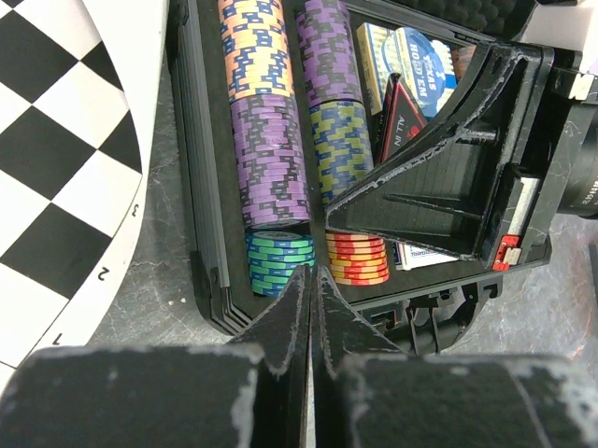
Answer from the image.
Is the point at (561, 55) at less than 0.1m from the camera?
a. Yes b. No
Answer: b
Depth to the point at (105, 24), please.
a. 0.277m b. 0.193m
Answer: b
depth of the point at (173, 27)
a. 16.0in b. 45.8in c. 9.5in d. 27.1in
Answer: c
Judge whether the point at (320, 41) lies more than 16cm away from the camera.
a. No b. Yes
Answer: b
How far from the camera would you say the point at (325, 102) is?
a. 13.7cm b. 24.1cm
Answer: b
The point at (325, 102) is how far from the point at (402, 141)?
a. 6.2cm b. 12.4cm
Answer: a
